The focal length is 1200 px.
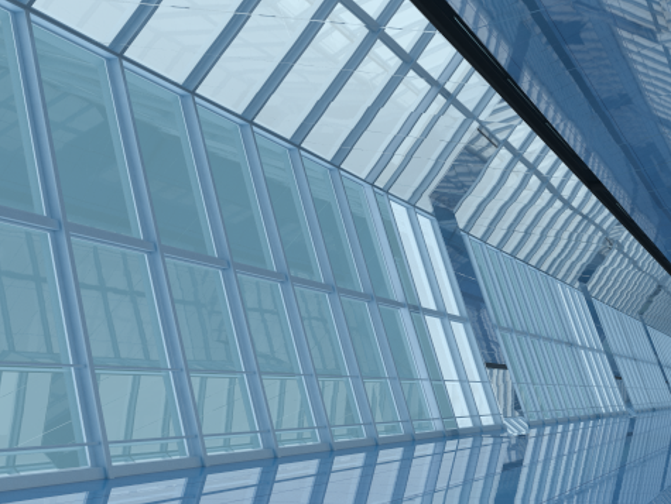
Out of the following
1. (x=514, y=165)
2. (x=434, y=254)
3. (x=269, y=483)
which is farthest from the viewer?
(x=434, y=254)

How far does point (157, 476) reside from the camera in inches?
456

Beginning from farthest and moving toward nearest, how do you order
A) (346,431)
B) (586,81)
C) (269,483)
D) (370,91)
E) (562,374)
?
(562,374) > (346,431) > (370,91) > (586,81) > (269,483)

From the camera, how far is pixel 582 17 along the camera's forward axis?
33.0 feet

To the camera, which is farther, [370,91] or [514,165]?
[514,165]

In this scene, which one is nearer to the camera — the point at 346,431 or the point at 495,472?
the point at 495,472

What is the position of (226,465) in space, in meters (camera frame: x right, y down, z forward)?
(-1.15, 2.13, 13.39)

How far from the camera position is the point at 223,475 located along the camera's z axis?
38.9ft

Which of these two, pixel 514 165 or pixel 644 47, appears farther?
pixel 514 165

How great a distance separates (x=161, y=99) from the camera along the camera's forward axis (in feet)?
133

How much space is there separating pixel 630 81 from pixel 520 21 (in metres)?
2.91

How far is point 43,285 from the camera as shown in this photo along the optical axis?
39.5 meters

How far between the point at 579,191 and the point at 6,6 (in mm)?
9800

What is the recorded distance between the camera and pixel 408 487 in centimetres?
1057

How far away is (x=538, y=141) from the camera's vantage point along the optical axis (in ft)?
48.0

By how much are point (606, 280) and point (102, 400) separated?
51.8ft

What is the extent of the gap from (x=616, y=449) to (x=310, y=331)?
728 inches

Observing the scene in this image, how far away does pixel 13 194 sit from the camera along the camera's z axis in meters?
41.5

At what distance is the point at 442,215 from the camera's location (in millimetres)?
24208

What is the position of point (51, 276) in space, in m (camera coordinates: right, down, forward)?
(-9.10, 0.69, 39.43)

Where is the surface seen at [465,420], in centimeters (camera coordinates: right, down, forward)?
(231, 287, 2297)

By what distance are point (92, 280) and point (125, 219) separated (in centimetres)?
207

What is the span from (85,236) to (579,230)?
47.8ft
